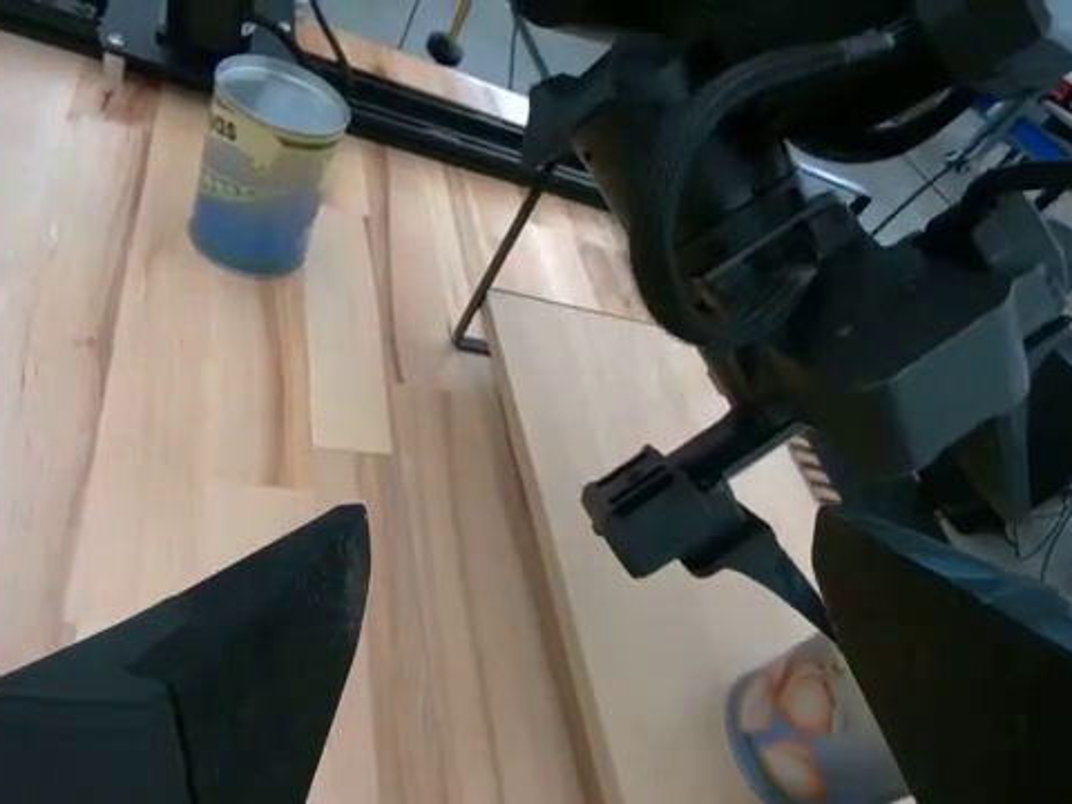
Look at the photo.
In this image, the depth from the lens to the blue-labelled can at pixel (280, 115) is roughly 36.5 centimeters.
